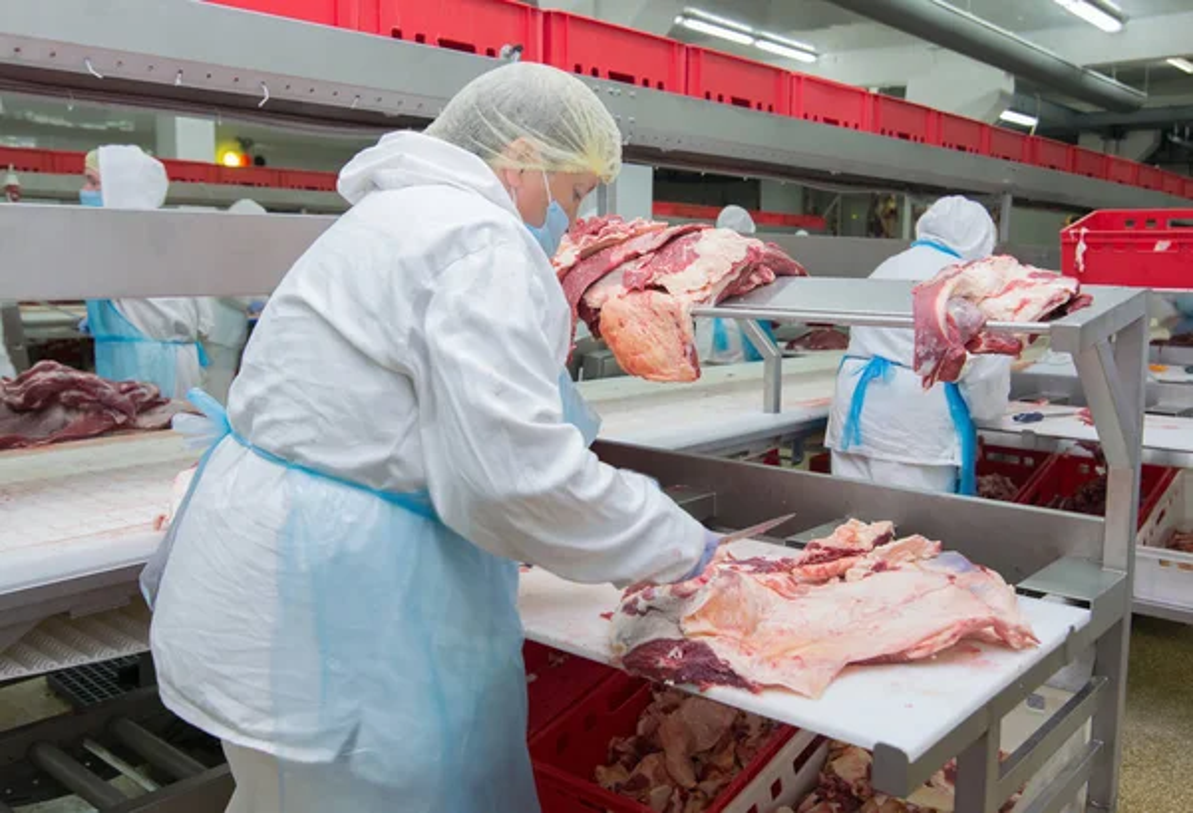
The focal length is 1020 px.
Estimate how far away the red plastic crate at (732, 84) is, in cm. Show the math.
Edges: (687, 70), (790, 92)
Real span ≈ 37.8 cm
Span in pixels = √((790 − 687)² + (92 − 70)²) = 105 px
Depth = focal length × real span / span in pixels = 1020 × 37.8 / 105 = 367.2 cm
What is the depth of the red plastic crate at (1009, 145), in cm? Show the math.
Edges: (987, 140), (1025, 147)
Real span ≈ 21.2 cm
Span in pixels = √((1025 − 987)² + (147 − 140)²) = 39 px
Depth = focal length × real span / span in pixels = 1020 × 21.2 / 39 = 554.5 cm
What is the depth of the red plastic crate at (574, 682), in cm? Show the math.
Edges: (529, 639), (529, 738)
Real span ≈ 23.4 cm
Span in pixels = 738 − 639 = 99 px
Depth = focal length × real span / span in pixels = 1020 × 23.4 / 99 = 241.1 cm
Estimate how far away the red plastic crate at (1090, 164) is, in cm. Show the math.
Edges: (1073, 162), (1106, 162)
Real span ≈ 22.3 cm
Span in pixels = 1106 − 1073 = 33 px
Depth = focal length × real span / span in pixels = 1020 × 22.3 / 33 = 689.3 cm
